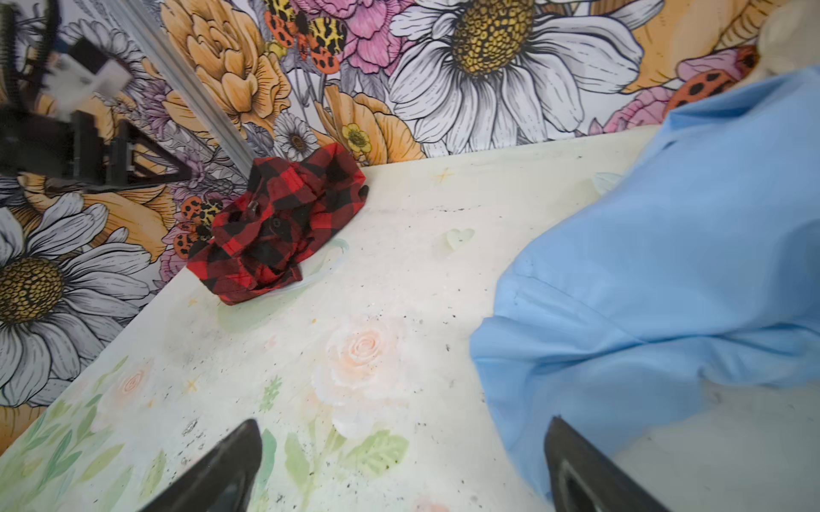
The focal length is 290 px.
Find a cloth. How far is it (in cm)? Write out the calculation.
Position in the image: (279, 225)
Edge pixels: (214, 293), (341, 145)
Apparent size = sqrt((341 - 214)^2 + (293 - 145)^2) = 195 px
Real size ≈ 27.7 cm
Distance = focal length * real size / apparent size = 290 * 27.7 / 195 = 41.2 cm
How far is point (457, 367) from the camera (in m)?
0.24
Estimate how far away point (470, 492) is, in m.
0.19
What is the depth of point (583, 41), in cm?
31.6
